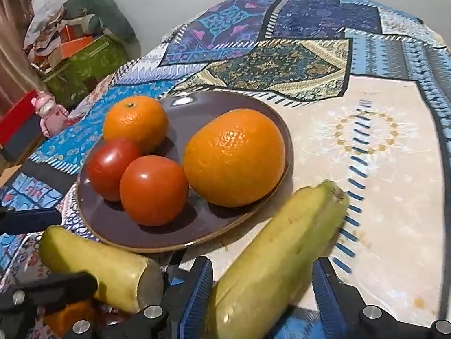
Question: Which has the larger distance to the camera, the fruit plate or the big orange @ (235, 160)? Reply in plain English.
Answer: When the fruit plate and the big orange @ (235, 160) are compared by camera distance, the farther is the fruit plate.

Question: What width must the gripper clear to close on the big orange @ (235, 160) in mm? Reply in plain English.
Answer: Width-wise, the big orange @ (235, 160) comes in at 64 millimeters.

Question: Compare the pink toy with the patchwork cloth @ (447, 231): which one is closer to the camera? Reply in plain English.
Answer: Weighing the pink toy against the patchwork cloth @ (447, 231) for camera distance, the nearer is the patchwork cloth.

